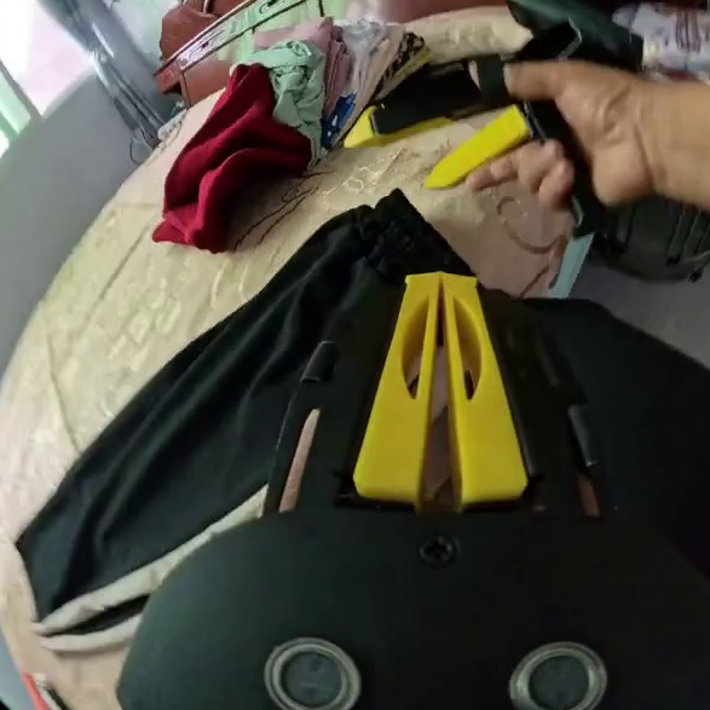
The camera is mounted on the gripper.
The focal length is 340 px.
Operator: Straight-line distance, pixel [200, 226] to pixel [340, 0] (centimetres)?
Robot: 78.6 centimetres
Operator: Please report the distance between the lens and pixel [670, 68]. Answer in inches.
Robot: 9.8 inches
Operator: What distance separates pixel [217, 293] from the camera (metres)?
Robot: 0.501 metres
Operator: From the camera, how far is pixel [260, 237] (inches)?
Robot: 20.1 inches
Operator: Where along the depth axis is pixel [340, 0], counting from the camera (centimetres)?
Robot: 61.3 centimetres
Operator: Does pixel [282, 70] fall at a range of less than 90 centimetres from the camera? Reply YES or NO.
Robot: YES
